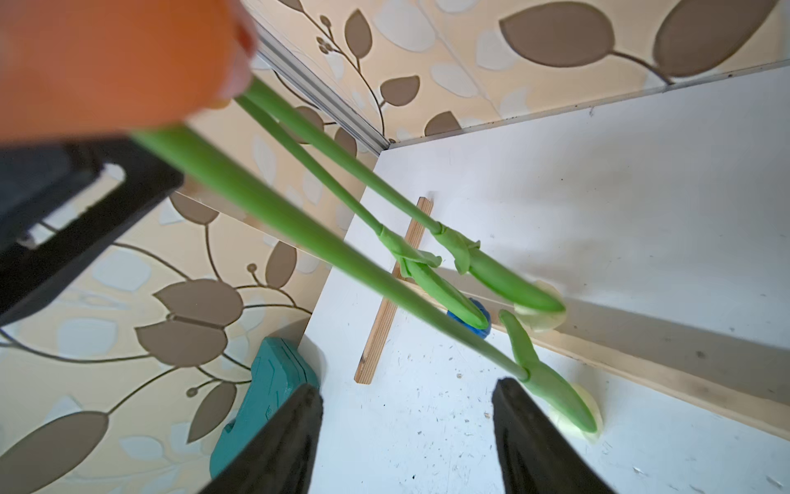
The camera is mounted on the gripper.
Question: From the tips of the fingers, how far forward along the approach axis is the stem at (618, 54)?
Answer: 248mm

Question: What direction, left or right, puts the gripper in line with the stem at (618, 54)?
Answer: right

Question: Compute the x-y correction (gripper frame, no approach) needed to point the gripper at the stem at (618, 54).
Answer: right: 204mm; up: 120mm

